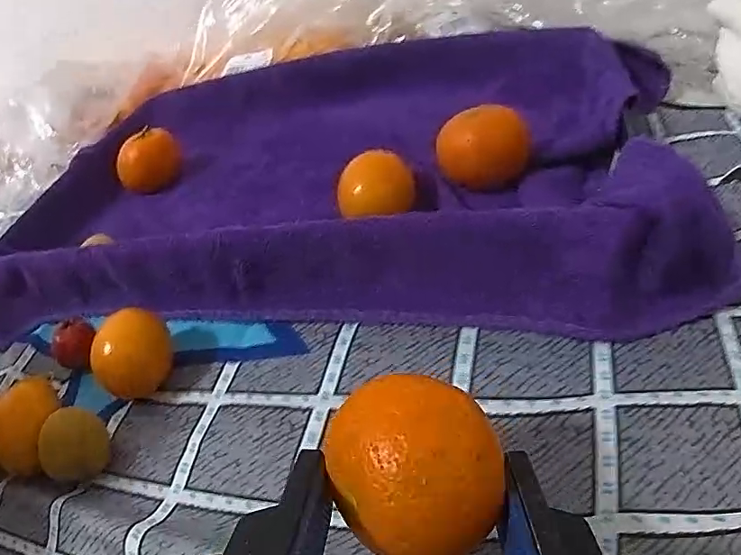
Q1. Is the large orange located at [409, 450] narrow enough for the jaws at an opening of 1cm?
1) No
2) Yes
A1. 1)

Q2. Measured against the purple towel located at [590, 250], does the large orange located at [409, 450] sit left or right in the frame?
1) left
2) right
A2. 1)

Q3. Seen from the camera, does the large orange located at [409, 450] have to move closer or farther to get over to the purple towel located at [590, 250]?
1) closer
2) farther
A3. 2)

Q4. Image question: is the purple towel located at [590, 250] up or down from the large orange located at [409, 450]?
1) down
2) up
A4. 2)

